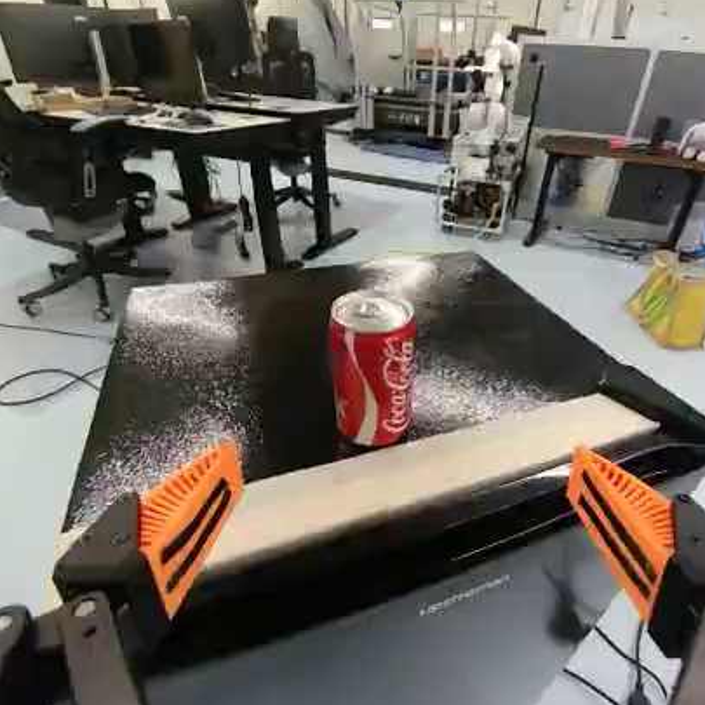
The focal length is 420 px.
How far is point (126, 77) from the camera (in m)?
2.095
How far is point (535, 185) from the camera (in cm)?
314.4
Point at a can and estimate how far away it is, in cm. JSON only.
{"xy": [373, 371], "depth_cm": 27.4}
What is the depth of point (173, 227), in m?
2.845
